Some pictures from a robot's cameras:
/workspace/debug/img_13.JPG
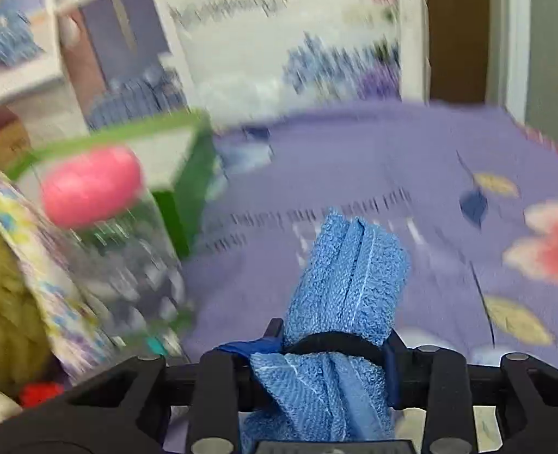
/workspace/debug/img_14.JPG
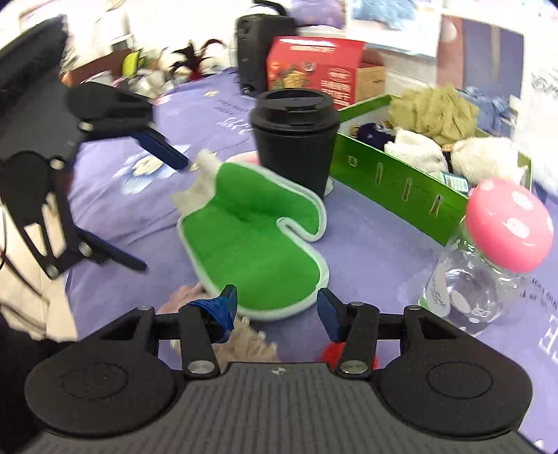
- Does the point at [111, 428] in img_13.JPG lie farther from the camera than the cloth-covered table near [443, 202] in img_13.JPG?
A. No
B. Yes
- A.
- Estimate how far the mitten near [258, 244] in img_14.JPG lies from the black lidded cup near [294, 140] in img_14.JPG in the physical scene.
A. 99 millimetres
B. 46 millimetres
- A.
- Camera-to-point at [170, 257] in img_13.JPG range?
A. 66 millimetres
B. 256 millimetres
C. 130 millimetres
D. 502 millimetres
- B.
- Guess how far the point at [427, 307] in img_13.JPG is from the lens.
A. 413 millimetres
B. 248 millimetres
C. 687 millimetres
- B.
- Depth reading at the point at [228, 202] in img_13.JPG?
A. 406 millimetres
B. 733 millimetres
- A.
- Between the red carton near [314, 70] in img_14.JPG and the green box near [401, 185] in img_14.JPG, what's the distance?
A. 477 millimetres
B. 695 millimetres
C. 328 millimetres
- C.
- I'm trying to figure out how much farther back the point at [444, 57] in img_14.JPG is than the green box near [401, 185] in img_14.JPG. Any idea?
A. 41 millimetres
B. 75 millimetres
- B.
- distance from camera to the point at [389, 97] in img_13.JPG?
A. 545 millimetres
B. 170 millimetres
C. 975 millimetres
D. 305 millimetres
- A.
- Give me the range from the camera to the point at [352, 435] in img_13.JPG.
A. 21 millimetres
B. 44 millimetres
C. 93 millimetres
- C.
